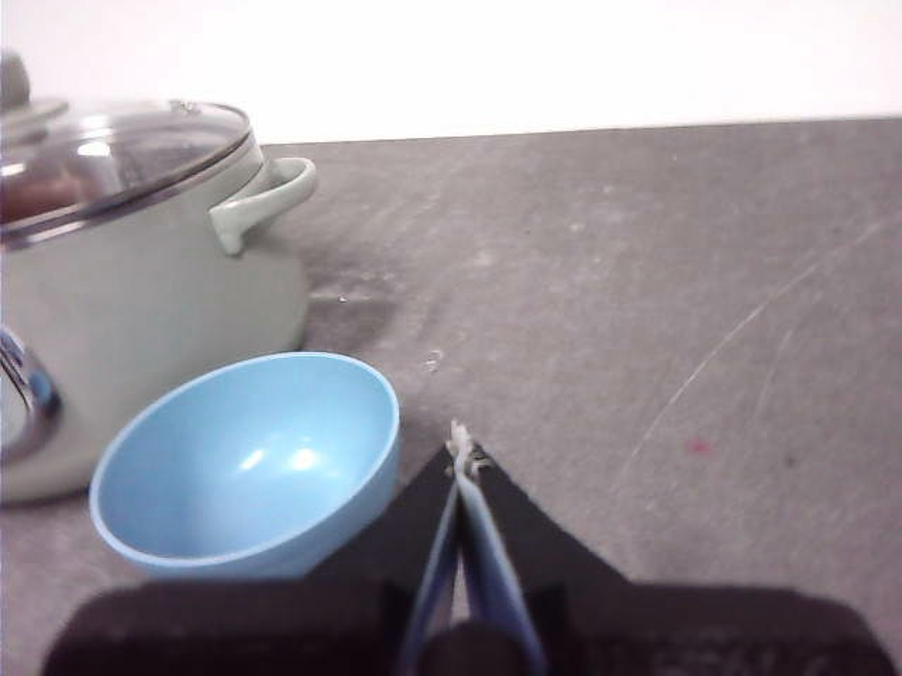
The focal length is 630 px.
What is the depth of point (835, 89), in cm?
66.2
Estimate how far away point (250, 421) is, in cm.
30.7
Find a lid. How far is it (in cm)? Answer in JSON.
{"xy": [86, 148], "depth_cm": 41.7}
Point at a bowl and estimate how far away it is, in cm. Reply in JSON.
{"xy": [245, 475], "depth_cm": 30.0}
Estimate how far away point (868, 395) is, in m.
0.315
